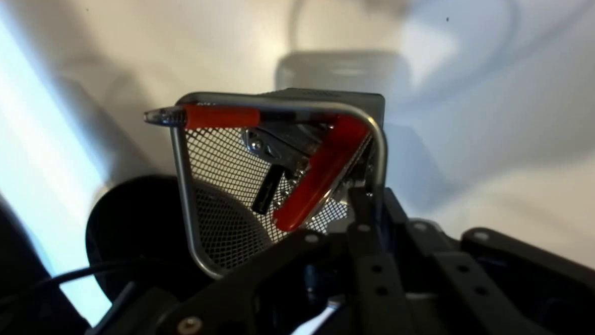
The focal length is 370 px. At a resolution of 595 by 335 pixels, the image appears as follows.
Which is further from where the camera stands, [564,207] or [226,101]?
[564,207]

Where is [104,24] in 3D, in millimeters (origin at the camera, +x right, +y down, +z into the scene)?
(-155, -114, 300)

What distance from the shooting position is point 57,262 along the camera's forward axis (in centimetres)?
40.1

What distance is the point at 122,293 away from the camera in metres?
0.298

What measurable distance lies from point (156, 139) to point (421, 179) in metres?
0.236

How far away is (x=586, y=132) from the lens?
11.30 inches

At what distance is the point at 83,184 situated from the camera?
1.178ft

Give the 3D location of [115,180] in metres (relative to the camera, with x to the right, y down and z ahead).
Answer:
(-0.173, 0.013, 0.353)

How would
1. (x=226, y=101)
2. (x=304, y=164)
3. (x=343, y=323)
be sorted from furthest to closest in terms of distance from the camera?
(x=304, y=164) > (x=226, y=101) > (x=343, y=323)

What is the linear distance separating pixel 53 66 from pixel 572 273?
37.4cm

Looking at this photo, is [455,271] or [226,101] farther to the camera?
[226,101]

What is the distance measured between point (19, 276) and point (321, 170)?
0.210 meters

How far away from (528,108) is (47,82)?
1.305 feet

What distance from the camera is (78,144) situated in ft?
1.126

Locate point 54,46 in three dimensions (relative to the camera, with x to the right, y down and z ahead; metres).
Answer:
(-0.202, -0.100, 0.312)

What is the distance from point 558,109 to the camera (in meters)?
0.283

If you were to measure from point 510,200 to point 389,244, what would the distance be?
0.231 metres

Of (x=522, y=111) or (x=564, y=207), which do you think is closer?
(x=522, y=111)

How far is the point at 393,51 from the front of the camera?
0.282 m

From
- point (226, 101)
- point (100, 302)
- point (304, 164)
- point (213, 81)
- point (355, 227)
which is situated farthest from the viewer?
point (100, 302)

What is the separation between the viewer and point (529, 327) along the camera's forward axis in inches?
2.89

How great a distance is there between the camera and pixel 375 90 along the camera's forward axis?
0.295m

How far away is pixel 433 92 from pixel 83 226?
1.169ft
